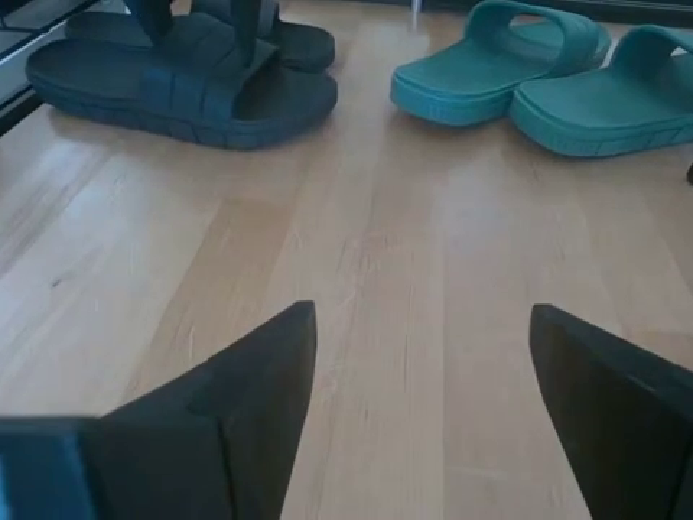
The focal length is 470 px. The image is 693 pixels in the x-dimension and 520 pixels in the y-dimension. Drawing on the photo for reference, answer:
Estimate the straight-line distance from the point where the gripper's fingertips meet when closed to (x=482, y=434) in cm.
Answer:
11.4

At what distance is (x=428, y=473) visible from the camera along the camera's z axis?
189 mm

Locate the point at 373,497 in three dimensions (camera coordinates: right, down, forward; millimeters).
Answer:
(11, 92, 183)

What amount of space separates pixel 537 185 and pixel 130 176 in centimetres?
28.5

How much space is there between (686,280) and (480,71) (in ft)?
0.754

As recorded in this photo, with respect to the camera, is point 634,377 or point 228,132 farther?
point 228,132

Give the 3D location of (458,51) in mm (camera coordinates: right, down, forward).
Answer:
(102, -189, 419)

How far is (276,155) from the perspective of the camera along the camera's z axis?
35.5 centimetres

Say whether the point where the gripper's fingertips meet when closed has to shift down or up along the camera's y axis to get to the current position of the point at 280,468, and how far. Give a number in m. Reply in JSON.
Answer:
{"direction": "down", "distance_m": 0.018}

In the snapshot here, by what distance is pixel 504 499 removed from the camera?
0.180 m

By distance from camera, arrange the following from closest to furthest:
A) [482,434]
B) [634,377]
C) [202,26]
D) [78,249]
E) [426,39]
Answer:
[634,377] → [482,434] → [78,249] → [202,26] → [426,39]

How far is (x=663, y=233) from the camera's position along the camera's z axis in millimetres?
287

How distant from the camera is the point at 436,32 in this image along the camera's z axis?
537mm

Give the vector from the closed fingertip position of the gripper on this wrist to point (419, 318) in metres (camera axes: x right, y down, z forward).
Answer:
(0.019, 0.012, 0.136)

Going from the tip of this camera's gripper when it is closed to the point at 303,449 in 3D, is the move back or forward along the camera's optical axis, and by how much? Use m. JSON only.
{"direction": "forward", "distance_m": 0.090}

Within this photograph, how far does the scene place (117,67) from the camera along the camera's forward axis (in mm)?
390

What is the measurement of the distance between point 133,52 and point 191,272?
242 mm

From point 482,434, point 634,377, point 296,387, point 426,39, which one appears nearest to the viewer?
point 634,377

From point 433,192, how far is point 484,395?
0.153 metres

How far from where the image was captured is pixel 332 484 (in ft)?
0.614

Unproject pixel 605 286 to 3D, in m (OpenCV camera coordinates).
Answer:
(0.147, 0.015, 0.257)

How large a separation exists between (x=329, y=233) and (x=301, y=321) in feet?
0.659

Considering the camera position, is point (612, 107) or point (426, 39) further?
point (426, 39)

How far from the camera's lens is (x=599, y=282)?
259mm

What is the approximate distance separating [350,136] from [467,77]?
0.108m

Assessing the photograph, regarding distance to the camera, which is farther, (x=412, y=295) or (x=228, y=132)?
(x=228, y=132)

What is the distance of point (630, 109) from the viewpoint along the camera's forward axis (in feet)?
1.126
